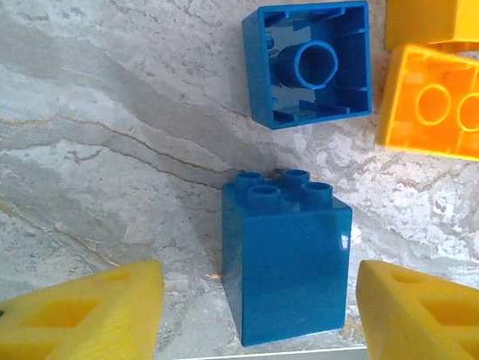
**Question:** Which way should you move, and how far in each direction, so you point directly at the blue brick at x=286, y=227, in centimetres?
**Answer:** 0.7 to the right; 1.3 up

**Question:** does the gripper need to shift left to line up with the yellow lego at x=468, y=3
**Answer:** Nope

**Question:** how much further does the gripper need to advance to be level with the yellow lego at x=468, y=3
Measure in centimetres. Number only.
**Answer:** 3.4

**Question:** How far forward, along the gripper's axis, is the blue brick at x=286, y=227 from the tips of the jaws, in centimetres? Number only.
**Answer:** 0.6

**Question:** Find how much the yellow lego at x=468, y=3 is above or below the end effector axis, per the wrist camera. Measure in centimetres.
**Answer:** 6.7 up

